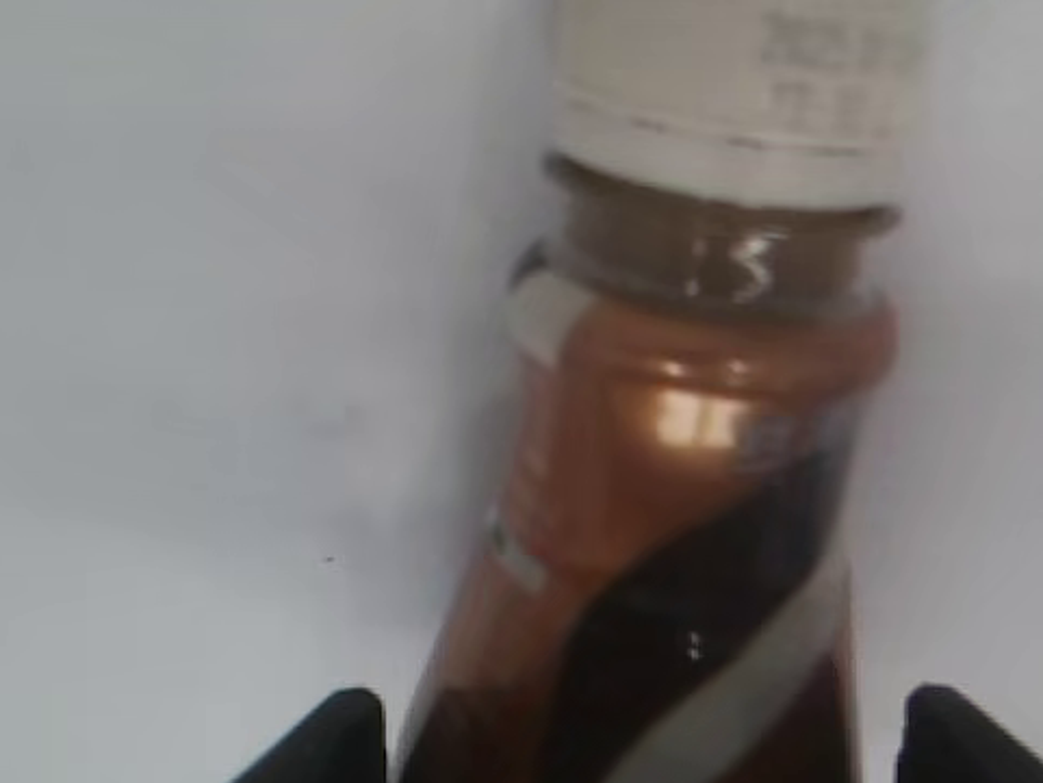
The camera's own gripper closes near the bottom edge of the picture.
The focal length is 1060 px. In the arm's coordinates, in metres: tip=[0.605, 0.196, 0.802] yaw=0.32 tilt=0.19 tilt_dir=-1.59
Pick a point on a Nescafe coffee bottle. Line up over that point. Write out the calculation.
Nescafe coffee bottle: at (625, 775)
Spot straight below the gripper: (644, 765)
Error right in the picture: about 0.000 m
Error up in the picture: about 0.018 m
Picture right, in the arm's axes = (cos(yaw), sin(yaw)) = (cos(0.32), sin(0.32)) = (0.949, 0.315)
Picture up, in the arm's axes = (-sin(yaw), cos(yaw)) = (-0.315, 0.949)
Move = error right * picture right + error up * picture up = 0.000 * (0.949, 0.315) + 0.018 * (-0.315, 0.949) = (-0.006, 0.017) m
New position = tip + move = (0.605, 0.196) + (-0.006, 0.017) = (0.599, 0.213) m
Distance to move = sqrt((-0.006)^2 + 0.017^2) = 0.018 m
Lined up before the move (within 0.02 m)? 0.018 < 0.02, so yes
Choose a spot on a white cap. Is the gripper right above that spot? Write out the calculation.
White cap: at (749, 103)
Spot straight below the gripper: (644, 765)
Error right in the picture: about 0.007 m
Error up in the picture: about 0.074 m
Picture right, in the arm's axes = (cos(yaw), sin(yaw)) = (cos(0.32), sin(0.32)) = (0.949, 0.315)
Picture up, in the arm's axes = (-sin(yaw), cos(yaw)) = (-0.315, 0.949)
Move = error right * picture right + error up * picture up = 0.007 * (0.949, 0.315) + 0.074 * (-0.315, 0.949) = (-0.017, 0.072) m
New position = tip + move = (0.605, 0.196) + (-0.017, 0.072) = (0.588, 0.268) m
Distance to move = sqrt((-0.017)^2 + 0.072^2) = 0.074 m
Lined up (within 0.02 m)? 0.074 >= 0.02, so no
